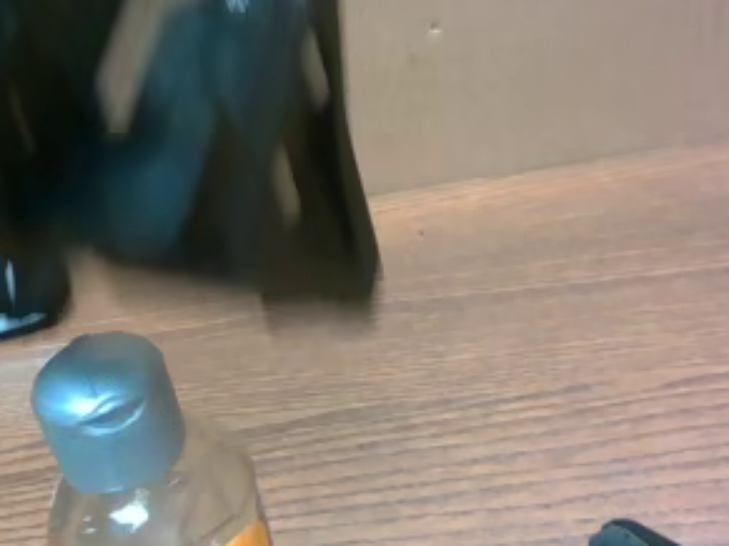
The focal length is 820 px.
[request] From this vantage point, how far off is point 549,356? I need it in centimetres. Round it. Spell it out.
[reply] Forty-two centimetres
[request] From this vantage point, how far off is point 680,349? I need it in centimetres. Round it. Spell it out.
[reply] Forty-two centimetres
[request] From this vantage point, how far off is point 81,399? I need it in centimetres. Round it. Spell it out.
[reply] Seventeen centimetres
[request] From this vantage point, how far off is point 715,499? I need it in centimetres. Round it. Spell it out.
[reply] Thirty-four centimetres
